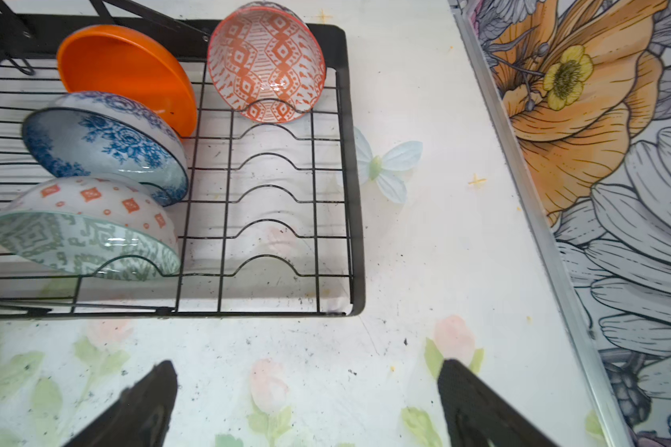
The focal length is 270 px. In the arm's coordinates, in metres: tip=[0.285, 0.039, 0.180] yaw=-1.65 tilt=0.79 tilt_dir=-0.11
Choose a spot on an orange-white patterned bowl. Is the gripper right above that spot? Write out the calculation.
Orange-white patterned bowl: at (265, 64)
Going straight down, the gripper lands at: (300, 340)
Error right in the picture ≈ -0.041 m
Error up in the picture ≈ 0.280 m
Picture right, in the arm's axes = (cos(yaw), sin(yaw)) = (cos(-1.65), sin(-1.65)) = (-0.079, -0.997)
Picture up, in the arm's axes = (-sin(yaw), cos(yaw)) = (0.997, -0.079)
Move = error right × picture right + error up × picture up = -0.041 × (-0.079, -0.997) + 0.280 × (0.997, -0.079) = (0.282, 0.019) m
New position = tip + move = (0.285, 0.039) + (0.282, 0.019) = (0.567, 0.058) m
Distance to move = √(0.282² + 0.019²) = 0.283 m
Lined up (within 0.02 m)? 0.283 ≥ 0.02, so no
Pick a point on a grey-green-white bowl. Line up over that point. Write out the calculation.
Grey-green-white bowl: at (78, 234)
Going straight down, the gripper lands at: (300, 340)
Error right in the picture ≈ -0.197 m
Error up in the picture ≈ 0.087 m
Picture right, in the arm's axes = (cos(yaw), sin(yaw)) = (cos(-1.65), sin(-1.65)) = (-0.079, -0.997)
Picture up, in the arm's axes = (-sin(yaw), cos(yaw)) = (0.997, -0.079)
Move = error right × picture right + error up × picture up = -0.197 × (-0.079, -0.997) + 0.087 × (0.997, -0.079) = (0.102, 0.190) m
New position = tip + move = (0.285, 0.039) + (0.102, 0.190) = (0.387, 0.229) m
Distance to move = √(0.102² + 0.190²) = 0.216 m
Lined up before the move (within 0.02 m)? 0.216 ≥ 0.02, so no
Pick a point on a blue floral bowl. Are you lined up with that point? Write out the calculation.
Blue floral bowl: at (107, 147)
Going straight down, the gripper lands at: (300, 340)
Error right in the picture ≈ -0.190 m
Error up in the picture ≈ 0.169 m
Picture right, in the arm's axes = (cos(yaw), sin(yaw)) = (cos(-1.65), sin(-1.65)) = (-0.079, -0.997)
Picture up, in the arm's axes = (-sin(yaw), cos(yaw)) = (0.997, -0.079)
Move = error right × picture right + error up × picture up = -0.190 × (-0.079, -0.997) + 0.169 × (0.997, -0.079) = (0.184, 0.176) m
New position = tip + move = (0.285, 0.039) + (0.184, 0.176) = (0.469, 0.215) m
Distance to move = √(0.184² + 0.176²) = 0.255 m
Lined up (within 0.02 m)? 0.255 ≥ 0.02, so no
